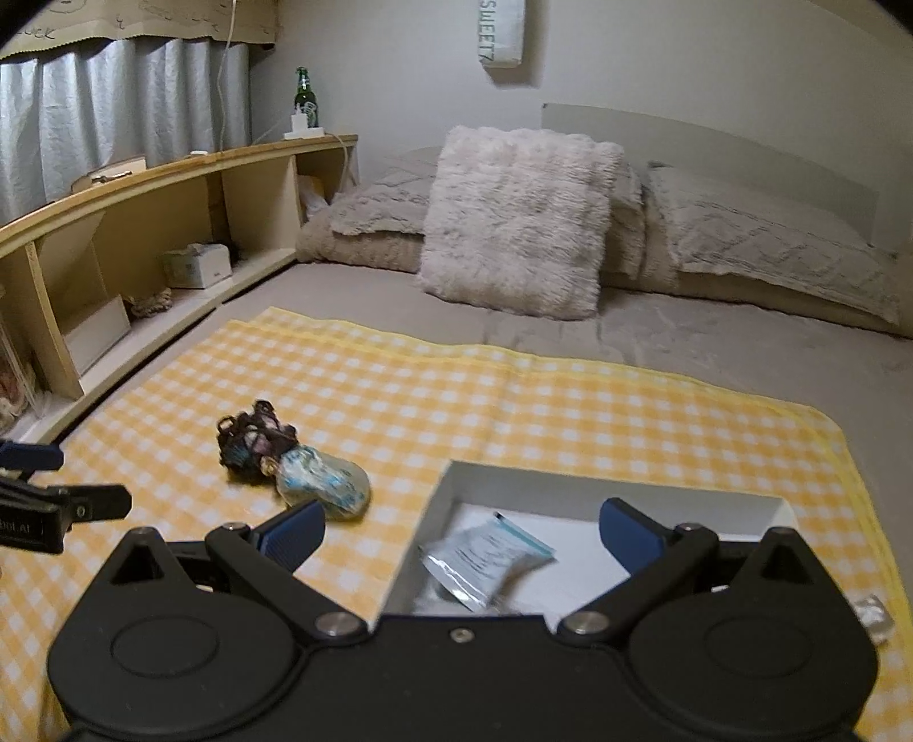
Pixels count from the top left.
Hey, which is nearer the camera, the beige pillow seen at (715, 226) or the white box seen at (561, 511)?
The white box

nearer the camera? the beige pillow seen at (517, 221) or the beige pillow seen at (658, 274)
The beige pillow seen at (517, 221)

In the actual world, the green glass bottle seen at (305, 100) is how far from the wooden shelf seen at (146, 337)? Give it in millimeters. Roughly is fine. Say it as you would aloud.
Eight hundred ninety-seven millimetres

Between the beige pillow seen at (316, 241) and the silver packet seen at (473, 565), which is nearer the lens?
The silver packet

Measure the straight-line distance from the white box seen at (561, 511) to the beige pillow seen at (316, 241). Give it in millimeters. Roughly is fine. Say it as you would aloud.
Eight hundred forty millimetres

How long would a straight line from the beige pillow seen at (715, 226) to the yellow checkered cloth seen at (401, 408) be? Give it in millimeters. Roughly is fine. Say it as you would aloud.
Seven hundred fifty-six millimetres

